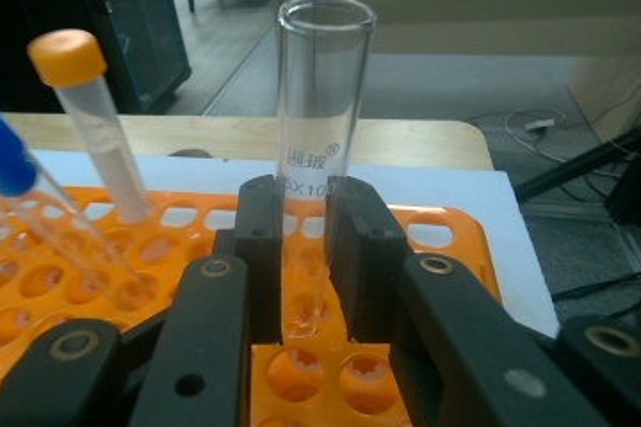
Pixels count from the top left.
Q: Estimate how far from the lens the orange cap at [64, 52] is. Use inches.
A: 4.9
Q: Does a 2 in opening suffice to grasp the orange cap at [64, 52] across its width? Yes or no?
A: Yes
